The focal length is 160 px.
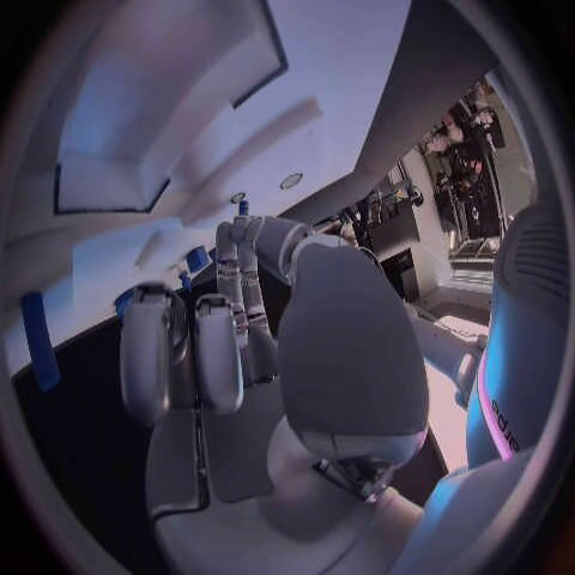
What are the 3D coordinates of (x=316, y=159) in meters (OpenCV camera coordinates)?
(0.030, -0.091, 0.125)

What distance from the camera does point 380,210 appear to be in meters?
1.251

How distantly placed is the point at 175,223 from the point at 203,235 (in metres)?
0.046

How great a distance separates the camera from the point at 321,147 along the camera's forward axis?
10.9 cm

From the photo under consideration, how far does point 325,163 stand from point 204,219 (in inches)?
4.77

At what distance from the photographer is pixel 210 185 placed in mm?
85

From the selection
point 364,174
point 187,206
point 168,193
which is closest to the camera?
point 168,193

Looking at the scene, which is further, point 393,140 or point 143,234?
point 393,140

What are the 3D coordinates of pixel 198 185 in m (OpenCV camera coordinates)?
(-0.049, -0.047, 0.079)

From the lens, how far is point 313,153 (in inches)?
4.42

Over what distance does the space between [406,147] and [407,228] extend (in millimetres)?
1369

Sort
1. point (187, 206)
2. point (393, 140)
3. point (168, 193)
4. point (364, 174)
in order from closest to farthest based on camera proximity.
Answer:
point (168, 193) → point (187, 206) → point (393, 140) → point (364, 174)

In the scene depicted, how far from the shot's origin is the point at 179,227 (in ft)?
0.346

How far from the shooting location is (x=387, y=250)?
1296 millimetres

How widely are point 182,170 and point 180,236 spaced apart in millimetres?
71

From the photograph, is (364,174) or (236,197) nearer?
(236,197)

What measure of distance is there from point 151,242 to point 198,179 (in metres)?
0.064

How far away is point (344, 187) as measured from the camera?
0.279 meters

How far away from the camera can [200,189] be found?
0.275ft

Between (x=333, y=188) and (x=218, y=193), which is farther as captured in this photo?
(x=333, y=188)

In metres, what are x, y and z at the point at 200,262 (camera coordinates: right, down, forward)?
(-0.088, -0.021, 0.157)

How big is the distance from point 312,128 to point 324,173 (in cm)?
8.7

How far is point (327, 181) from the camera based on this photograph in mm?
196
